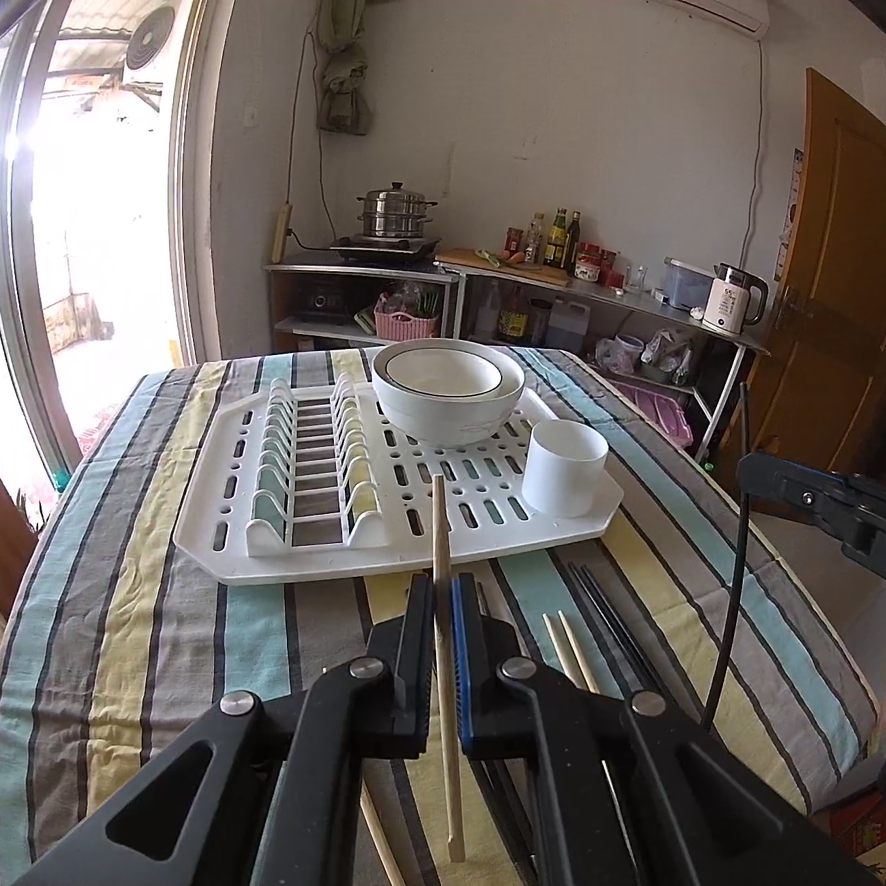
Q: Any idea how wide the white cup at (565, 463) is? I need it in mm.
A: That'd be about 64 mm.
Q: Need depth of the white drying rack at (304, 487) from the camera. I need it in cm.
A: Maybe 36.2 cm.
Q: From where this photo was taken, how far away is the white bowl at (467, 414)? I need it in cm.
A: Estimated at 37.0 cm.
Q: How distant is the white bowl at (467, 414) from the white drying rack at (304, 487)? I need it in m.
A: That's roughly 0.160 m.
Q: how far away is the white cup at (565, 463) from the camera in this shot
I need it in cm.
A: Around 32.3 cm.
